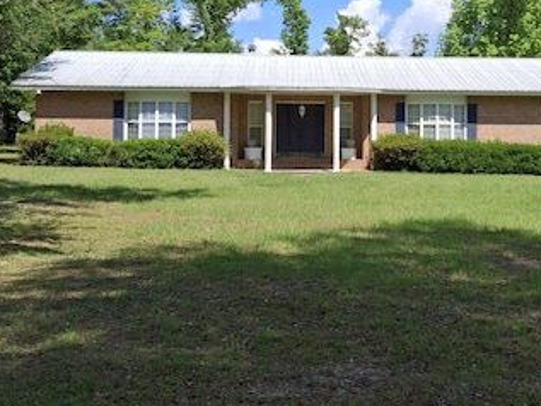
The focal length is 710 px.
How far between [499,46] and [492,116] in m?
18.3

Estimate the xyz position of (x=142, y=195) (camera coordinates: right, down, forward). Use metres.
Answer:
(-2.56, -0.18, 14.77)

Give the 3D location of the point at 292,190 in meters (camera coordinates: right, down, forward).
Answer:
(0.51, -0.30, 15.89)

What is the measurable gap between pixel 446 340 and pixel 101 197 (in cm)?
1040

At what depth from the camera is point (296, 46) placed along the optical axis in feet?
168

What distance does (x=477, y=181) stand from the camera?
18.8 m

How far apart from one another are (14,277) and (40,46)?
2415 centimetres

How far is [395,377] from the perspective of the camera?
4339 mm

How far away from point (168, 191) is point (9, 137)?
32768 millimetres

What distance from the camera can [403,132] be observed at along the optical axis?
2560 cm

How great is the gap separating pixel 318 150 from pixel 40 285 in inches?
830

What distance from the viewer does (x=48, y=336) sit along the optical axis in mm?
5172

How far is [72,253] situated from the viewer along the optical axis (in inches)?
329

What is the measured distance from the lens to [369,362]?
15.1 feet

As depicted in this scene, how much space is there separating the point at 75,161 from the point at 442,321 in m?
19.6

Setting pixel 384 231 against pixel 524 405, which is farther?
pixel 384 231

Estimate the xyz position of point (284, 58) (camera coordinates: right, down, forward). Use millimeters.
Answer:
(591, -6182, 30211)

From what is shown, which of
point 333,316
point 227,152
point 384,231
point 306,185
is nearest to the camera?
point 333,316

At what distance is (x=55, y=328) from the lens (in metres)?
5.38

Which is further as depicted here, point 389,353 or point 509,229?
point 509,229

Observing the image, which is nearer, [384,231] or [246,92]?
[384,231]

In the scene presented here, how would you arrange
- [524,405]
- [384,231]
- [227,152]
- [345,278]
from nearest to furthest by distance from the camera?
1. [524,405]
2. [345,278]
3. [384,231]
4. [227,152]

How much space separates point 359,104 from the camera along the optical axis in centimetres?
2621
